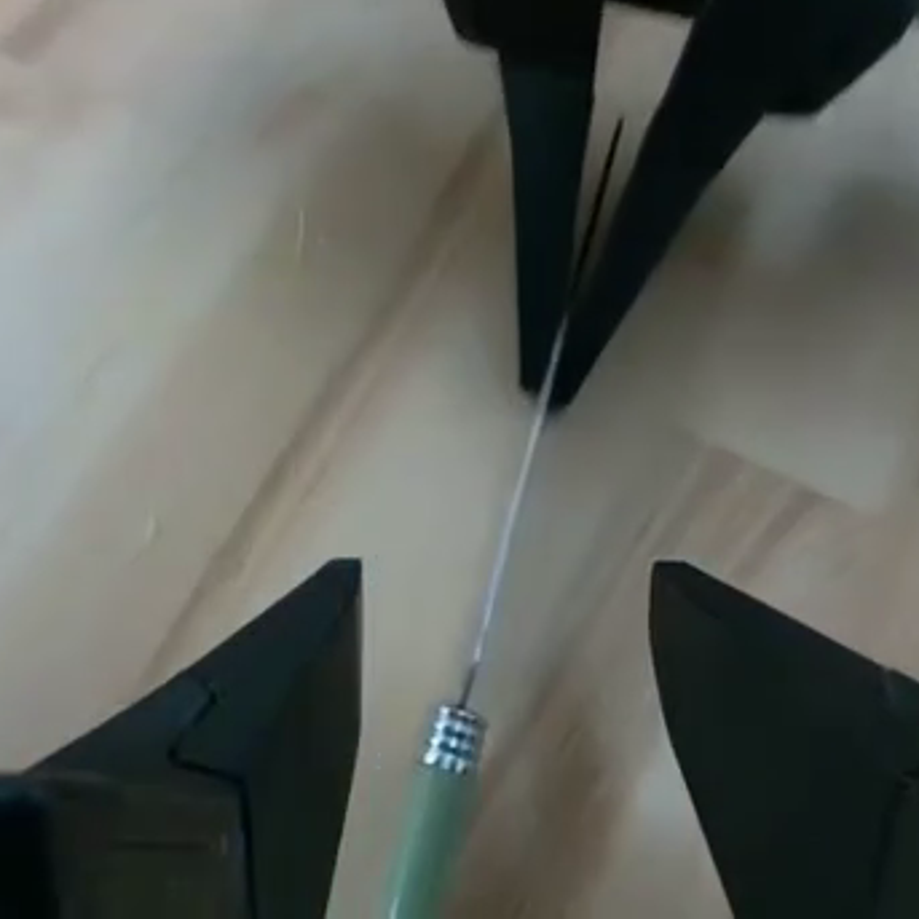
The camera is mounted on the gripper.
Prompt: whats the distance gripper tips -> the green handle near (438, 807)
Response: ~4.6 centimetres.

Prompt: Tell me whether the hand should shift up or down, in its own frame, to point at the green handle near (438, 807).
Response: Down.

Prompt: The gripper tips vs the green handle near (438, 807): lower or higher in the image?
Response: Higher.

